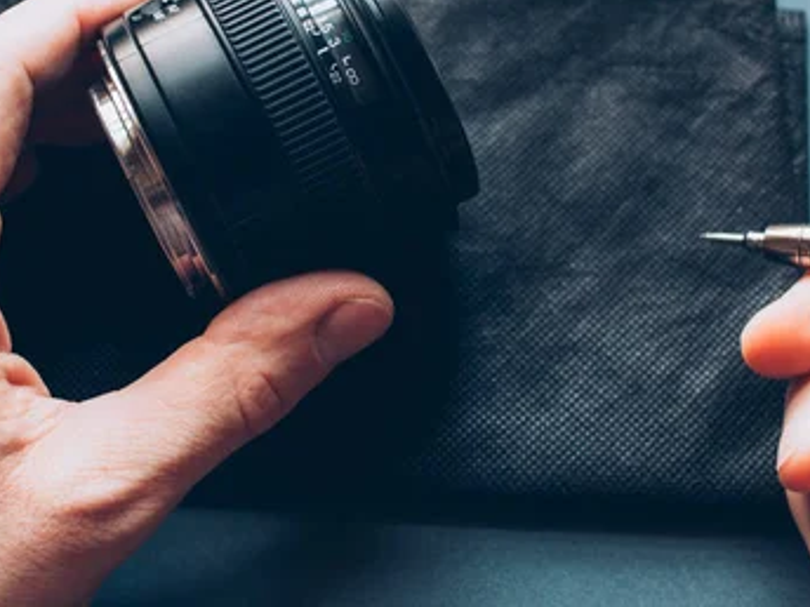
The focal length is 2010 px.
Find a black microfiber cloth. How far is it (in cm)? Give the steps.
Location: (530, 259)
Edges: (1, 274), (806, 210)
Apparent span = sqrt((806 - 1)**2 + (274 - 210)**2) = 808 px
True span ~ 22.2 cm
Depth = focal length * true span / apparent span = 2010 * 22.2 / 808 = 55.2 cm
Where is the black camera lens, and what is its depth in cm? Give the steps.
Location: (281, 118)
Edges: (121, 19), (455, 222)
Apparent span = sqrt((455 - 121)**2 + (222 - 19)**2) = 391 px
True span ~ 9.6 cm
Depth = focal length * true span / apparent span = 2010 * 9.6 / 391 = 49.4 cm
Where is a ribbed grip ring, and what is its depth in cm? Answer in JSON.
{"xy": [279, 76], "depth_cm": 49.2}
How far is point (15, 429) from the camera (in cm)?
48.3
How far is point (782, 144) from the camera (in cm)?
57.2
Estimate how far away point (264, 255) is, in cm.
49.6
